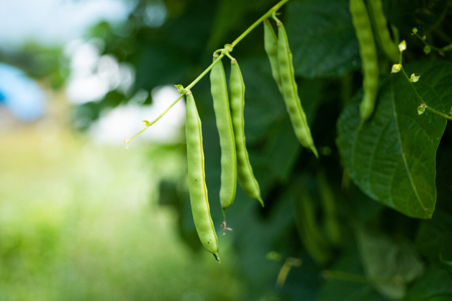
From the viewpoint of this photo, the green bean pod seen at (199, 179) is 30.4 cm away.
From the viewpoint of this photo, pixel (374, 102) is 35.4 cm away.
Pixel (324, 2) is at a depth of 39.9 cm.
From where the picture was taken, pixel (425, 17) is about 33.8 cm away.
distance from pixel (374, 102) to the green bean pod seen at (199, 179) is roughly 13.7 cm
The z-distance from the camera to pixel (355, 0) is 32.9 cm.
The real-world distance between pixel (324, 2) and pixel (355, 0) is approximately 7.3 cm.
